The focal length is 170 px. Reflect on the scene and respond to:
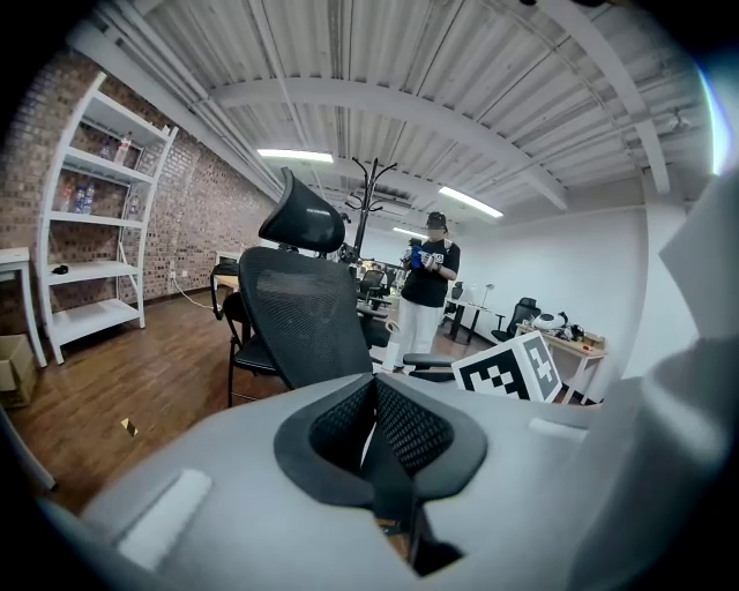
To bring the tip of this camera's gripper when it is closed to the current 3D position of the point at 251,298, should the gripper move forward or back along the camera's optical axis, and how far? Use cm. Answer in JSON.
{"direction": "forward", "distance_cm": 11.7}

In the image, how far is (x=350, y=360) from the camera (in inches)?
19.34

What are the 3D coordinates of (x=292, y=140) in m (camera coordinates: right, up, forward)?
(-1.350, 2.655, 2.332)

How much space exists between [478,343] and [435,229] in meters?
2.902

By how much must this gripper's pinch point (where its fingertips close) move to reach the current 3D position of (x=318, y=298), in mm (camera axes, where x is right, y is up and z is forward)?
(-133, 36, 302)

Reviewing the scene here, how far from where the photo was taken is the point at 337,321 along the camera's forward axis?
47.6 cm

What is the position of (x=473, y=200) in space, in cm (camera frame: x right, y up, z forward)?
(155.4, 136.4, 220.3)

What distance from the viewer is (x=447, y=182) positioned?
291.3 cm

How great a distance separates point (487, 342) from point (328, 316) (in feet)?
13.003

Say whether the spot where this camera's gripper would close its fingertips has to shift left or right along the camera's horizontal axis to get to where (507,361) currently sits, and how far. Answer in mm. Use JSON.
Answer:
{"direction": "right", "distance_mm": 101}

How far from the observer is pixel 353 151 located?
2.576m

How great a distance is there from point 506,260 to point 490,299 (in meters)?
0.929

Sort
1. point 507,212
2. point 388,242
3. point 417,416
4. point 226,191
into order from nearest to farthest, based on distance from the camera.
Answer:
point 417,416 → point 226,191 → point 507,212 → point 388,242

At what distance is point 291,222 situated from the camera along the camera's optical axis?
14.07 inches

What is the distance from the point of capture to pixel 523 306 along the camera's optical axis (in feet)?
7.877

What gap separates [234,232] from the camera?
9.617 feet

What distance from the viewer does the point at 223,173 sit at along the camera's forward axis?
2106 mm

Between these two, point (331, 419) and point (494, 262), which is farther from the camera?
point (494, 262)

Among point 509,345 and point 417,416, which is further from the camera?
point 509,345

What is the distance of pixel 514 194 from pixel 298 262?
3908 millimetres

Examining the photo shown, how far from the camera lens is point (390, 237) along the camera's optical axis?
506.3 cm

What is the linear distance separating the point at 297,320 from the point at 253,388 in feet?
3.819

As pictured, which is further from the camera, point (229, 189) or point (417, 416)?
point (229, 189)

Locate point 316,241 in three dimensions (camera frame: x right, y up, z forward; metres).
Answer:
(-0.153, 0.144, 0.484)

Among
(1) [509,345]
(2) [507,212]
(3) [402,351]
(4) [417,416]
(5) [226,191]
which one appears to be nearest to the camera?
(4) [417,416]

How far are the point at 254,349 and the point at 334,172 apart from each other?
3298 mm

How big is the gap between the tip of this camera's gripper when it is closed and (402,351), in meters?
1.658
